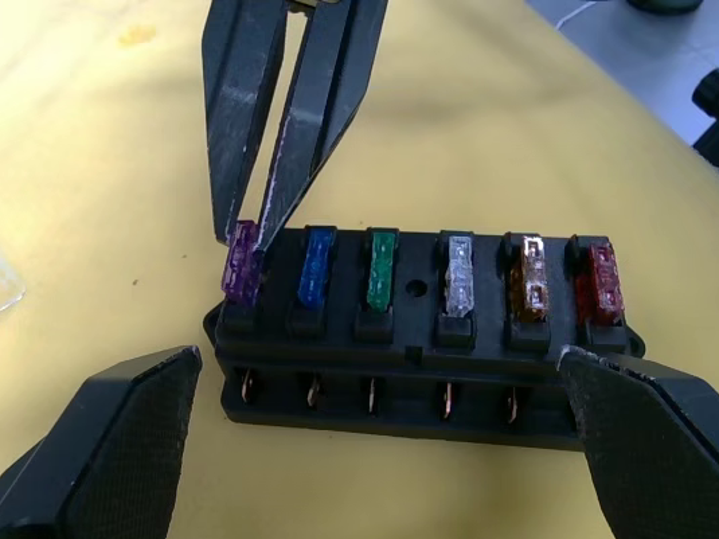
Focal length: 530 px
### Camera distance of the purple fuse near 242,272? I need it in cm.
11.7 centimetres

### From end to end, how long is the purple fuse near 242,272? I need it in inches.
0.7 inches

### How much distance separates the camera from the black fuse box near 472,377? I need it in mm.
114 millimetres

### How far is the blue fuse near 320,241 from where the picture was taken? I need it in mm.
124 millimetres

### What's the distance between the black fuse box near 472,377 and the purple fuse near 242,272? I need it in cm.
5.5 centimetres

